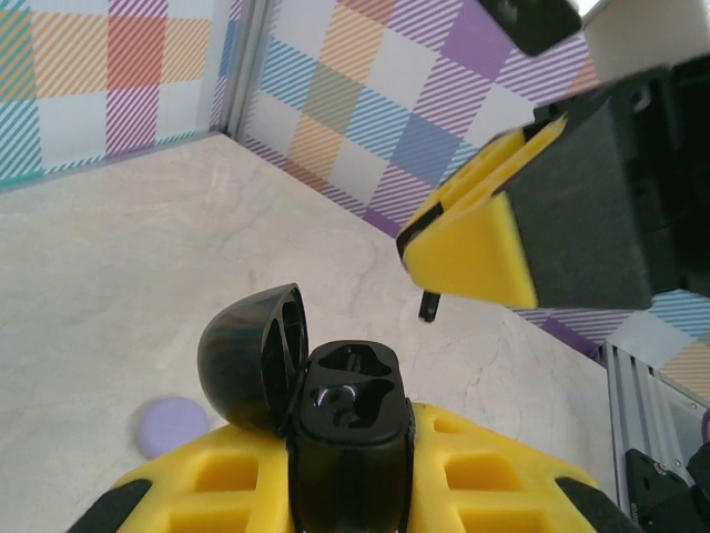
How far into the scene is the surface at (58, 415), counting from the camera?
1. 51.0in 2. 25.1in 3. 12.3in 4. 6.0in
3
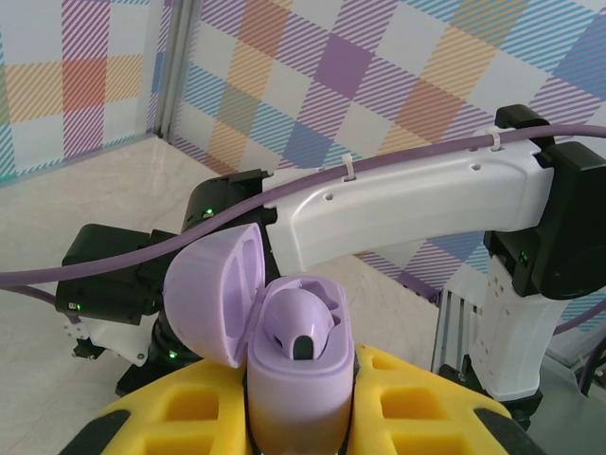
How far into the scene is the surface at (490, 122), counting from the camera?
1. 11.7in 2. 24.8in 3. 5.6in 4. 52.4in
2
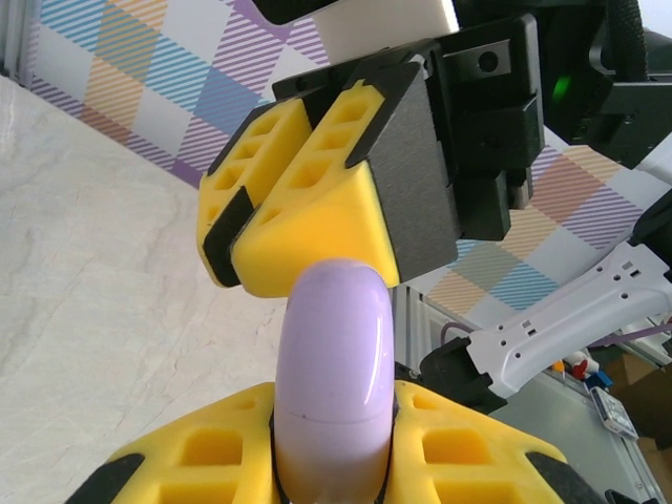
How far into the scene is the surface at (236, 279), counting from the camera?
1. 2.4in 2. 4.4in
2
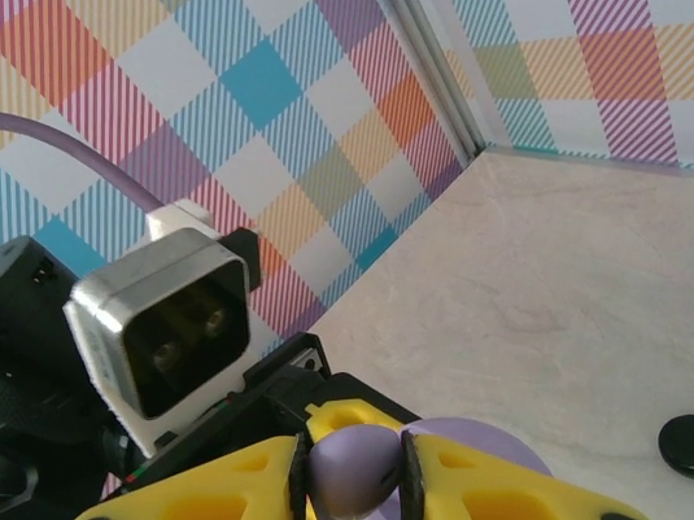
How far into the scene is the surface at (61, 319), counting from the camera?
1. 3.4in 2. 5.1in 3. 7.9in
3
